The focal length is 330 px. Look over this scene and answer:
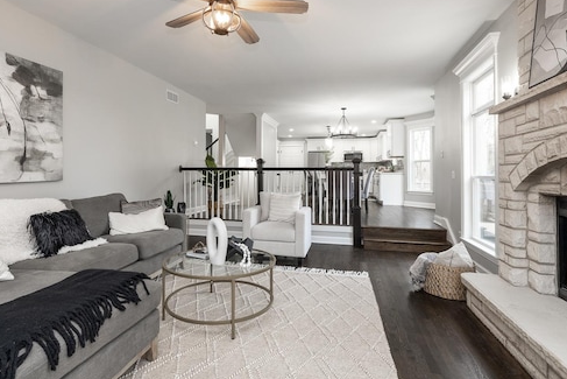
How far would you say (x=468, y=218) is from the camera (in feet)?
14.5

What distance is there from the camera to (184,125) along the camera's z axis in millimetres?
6510

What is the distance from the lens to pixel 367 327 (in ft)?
8.74

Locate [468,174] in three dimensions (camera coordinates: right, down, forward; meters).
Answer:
(2.36, -0.20, 4.39)

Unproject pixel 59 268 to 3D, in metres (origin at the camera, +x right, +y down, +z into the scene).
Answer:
(-1.72, 0.60, 2.50)

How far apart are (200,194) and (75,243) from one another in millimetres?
3985

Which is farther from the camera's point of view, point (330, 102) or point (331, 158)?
point (331, 158)

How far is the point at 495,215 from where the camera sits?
11.8 ft

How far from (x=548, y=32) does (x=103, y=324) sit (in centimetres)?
332

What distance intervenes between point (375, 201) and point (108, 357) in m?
8.90

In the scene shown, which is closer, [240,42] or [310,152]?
[240,42]

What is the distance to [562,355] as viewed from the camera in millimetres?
1779

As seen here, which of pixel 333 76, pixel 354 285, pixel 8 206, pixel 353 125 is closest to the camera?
pixel 8 206

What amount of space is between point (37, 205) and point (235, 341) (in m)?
2.14

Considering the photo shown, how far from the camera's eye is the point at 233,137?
9.69m

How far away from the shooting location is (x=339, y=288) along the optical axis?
11.5 feet

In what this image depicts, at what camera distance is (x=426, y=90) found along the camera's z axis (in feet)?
21.3

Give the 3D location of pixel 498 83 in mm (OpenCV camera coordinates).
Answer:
(2144, -1066, 3404)

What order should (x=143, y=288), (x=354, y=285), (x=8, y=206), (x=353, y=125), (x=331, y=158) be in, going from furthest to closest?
(x=331, y=158), (x=353, y=125), (x=354, y=285), (x=8, y=206), (x=143, y=288)

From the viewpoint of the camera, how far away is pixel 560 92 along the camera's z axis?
2187mm

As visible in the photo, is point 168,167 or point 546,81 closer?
point 546,81

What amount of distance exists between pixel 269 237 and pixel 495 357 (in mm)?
2652

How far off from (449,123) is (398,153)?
4.12 meters
